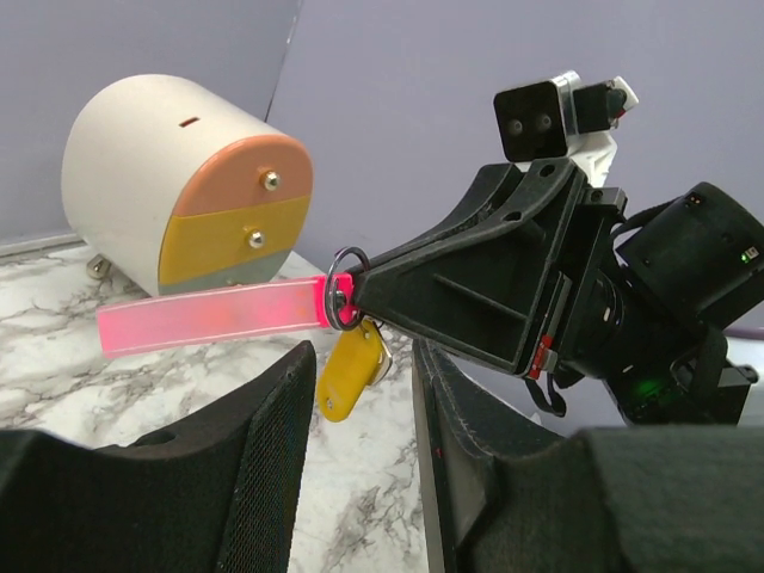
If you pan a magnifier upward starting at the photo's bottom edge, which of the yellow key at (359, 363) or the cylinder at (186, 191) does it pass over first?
the yellow key
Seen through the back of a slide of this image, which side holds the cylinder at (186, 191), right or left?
right
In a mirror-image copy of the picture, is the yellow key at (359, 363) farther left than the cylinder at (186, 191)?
yes
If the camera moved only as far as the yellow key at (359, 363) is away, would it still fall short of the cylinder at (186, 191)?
yes
